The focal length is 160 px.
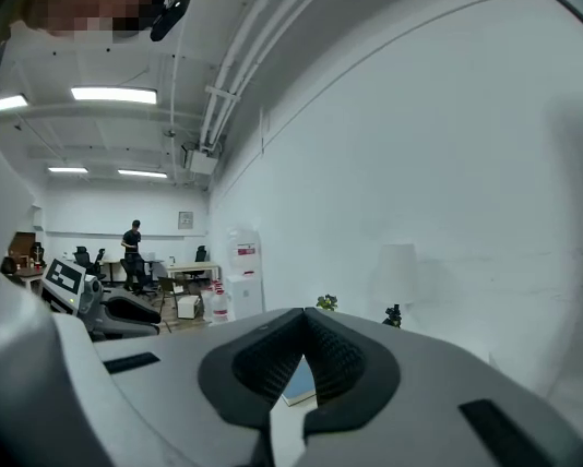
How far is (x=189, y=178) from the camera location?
4.78m

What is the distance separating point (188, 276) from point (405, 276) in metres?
4.78

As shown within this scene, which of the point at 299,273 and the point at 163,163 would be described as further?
the point at 163,163

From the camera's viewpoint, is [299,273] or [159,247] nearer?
[299,273]

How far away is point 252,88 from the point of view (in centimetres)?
219.1

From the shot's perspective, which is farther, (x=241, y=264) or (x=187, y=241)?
(x=187, y=241)

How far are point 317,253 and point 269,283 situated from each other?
2.376 ft

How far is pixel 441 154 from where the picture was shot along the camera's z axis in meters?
0.42

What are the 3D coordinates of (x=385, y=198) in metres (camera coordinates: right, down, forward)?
(0.407, -0.151, 0.629)

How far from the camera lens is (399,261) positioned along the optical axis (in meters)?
0.45

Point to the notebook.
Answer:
(299,383)

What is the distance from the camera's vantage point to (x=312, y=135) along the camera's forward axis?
1043 millimetres

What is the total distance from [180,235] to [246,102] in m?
4.44

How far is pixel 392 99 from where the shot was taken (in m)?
0.56

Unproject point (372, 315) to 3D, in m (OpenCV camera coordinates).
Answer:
(0.367, 0.385, 0.659)

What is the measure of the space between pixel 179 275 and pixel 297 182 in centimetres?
432.1

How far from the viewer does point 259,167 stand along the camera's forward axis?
1.77 metres

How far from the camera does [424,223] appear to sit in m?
0.50
